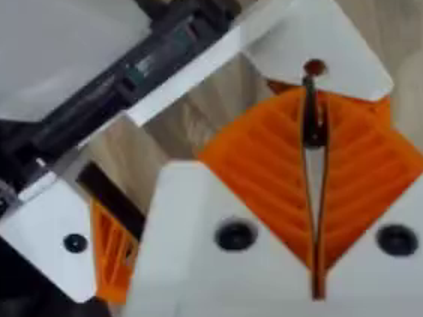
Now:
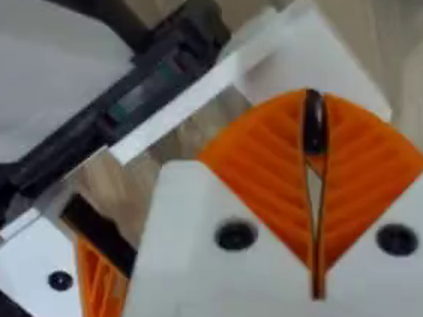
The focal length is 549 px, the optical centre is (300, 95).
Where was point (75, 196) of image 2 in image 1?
[92, 164]
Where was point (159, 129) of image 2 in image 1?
[174, 93]
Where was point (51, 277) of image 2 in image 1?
[67, 239]
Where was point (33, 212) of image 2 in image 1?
[52, 175]
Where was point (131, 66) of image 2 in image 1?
[148, 32]
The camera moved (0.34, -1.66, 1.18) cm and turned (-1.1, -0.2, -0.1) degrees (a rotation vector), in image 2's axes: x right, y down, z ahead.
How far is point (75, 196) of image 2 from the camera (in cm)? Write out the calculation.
In image 1: (92, 164)
Lens distortion: small
Without the rotation = (92, 164) rotated by (1.1, 0.2, 0.1) degrees = (95, 153)
Shift in y = 153 - 196 = -43 px
Pixels from centre = 153 - 95 = 58 px
Depth = (focal length · move down - pixels from centre · move ahead) / shift = (549 · (-1.66) - 58 · 1.18) / (-43) = (-911.34 - 68.44) / (-43) = -979.78 / (-43) = 22.8 cm
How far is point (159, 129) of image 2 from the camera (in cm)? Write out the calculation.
In image 1: (174, 93)
Lens distortion: small
Without the rotation = (174, 93) rotated by (1.1, 0.2, 0.1) degrees = (176, 82)
Shift in y = 82 - 129 = -47 px
Pixels from centre = 82 - 95 = -13 px
Depth = (focal length · move down - pixels from centre · move ahead) / shift = (549 · (-1.66) - (-13) · 1.18) / (-47) = (-911.34 - (-15.34)) / (-47) = -896 / (-47) = 19.1 cm
